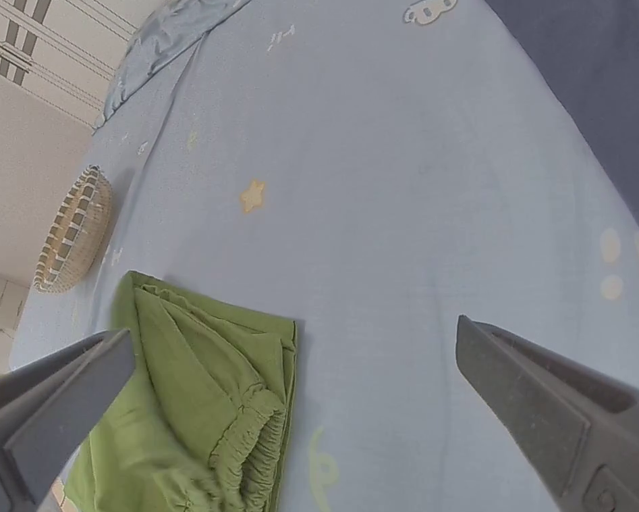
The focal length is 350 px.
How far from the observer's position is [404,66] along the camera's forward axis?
0.828 feet

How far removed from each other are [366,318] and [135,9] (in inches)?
64.22

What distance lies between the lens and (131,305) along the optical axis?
1.052ft

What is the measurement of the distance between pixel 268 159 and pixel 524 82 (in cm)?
23.7

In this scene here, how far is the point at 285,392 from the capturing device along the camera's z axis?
23.1cm

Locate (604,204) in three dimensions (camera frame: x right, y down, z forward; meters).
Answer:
(0.139, -0.017, 0.145)

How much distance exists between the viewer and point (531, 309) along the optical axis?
0.161 meters

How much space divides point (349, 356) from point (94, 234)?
51.9 cm

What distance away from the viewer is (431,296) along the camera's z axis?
19.7cm

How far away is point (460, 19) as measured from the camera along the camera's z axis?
225 mm

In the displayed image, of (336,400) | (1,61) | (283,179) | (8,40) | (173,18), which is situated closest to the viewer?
(336,400)

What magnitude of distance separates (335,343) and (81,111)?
259.5 centimetres

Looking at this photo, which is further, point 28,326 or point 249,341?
point 28,326

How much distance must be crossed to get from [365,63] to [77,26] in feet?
5.819

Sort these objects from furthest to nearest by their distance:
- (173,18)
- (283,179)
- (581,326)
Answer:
(173,18) > (283,179) > (581,326)

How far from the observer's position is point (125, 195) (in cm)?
59.4

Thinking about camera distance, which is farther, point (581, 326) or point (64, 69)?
point (64, 69)

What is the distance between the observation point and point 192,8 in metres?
0.639

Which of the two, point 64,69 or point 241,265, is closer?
point 241,265

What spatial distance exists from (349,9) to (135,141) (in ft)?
1.916

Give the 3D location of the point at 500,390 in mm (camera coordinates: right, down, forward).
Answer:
(41, 32, 77)

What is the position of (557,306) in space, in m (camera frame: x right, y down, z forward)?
(0.111, 0.029, 0.153)

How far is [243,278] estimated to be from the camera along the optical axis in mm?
304
